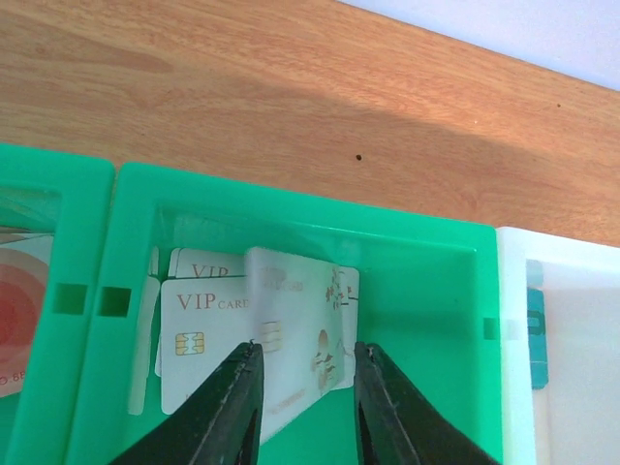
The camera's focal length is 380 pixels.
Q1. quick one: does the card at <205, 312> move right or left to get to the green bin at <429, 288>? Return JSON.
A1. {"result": "right"}

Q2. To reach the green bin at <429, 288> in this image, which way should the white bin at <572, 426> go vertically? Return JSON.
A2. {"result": "up"}

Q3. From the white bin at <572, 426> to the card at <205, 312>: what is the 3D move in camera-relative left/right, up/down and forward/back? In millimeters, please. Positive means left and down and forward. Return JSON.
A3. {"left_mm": 188, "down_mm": -71, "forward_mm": -41}

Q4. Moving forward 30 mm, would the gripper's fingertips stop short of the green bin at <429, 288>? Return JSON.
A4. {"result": true}

